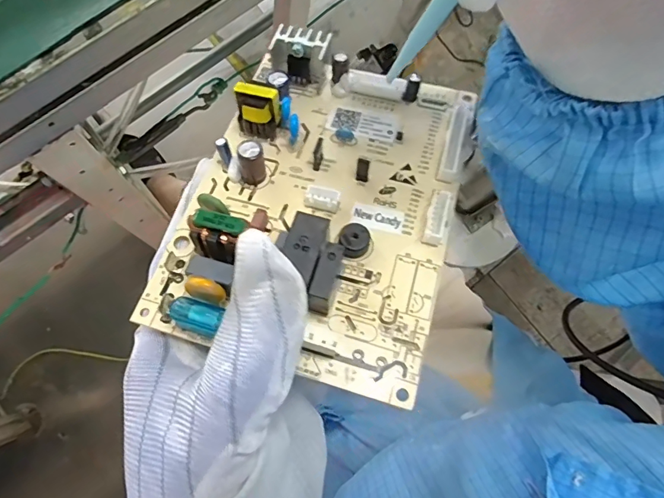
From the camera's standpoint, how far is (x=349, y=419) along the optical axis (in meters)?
0.367

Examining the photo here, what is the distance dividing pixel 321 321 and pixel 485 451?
0.129 metres

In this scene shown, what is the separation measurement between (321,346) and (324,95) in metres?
0.114

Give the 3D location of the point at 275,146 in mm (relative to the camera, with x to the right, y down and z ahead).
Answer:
(-25, -44, 191)

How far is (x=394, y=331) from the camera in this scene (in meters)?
0.156

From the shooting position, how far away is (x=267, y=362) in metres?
0.128

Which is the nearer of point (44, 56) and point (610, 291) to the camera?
point (610, 291)

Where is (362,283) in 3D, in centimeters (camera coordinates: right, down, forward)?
(1.0, 1.2, 16.4)

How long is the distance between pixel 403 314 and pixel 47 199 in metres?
0.358

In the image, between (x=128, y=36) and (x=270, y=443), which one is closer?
(x=270, y=443)

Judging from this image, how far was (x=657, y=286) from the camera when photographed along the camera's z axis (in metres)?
0.186

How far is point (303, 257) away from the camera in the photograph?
0.494 ft

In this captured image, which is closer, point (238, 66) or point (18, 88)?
point (18, 88)

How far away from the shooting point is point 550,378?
15.99 inches

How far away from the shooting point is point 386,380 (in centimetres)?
14.9

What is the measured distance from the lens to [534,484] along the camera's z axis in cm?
20.5

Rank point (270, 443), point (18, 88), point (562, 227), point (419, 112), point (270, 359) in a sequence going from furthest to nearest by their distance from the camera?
point (18, 88) > point (419, 112) > point (562, 227) > point (270, 443) > point (270, 359)

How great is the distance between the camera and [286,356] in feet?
0.426

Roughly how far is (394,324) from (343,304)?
0.019m

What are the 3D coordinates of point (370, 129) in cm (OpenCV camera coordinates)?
(1.6, -5.2, 19.7)

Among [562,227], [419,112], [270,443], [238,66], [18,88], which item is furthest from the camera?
[238,66]

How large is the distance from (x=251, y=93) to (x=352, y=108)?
1.89 inches
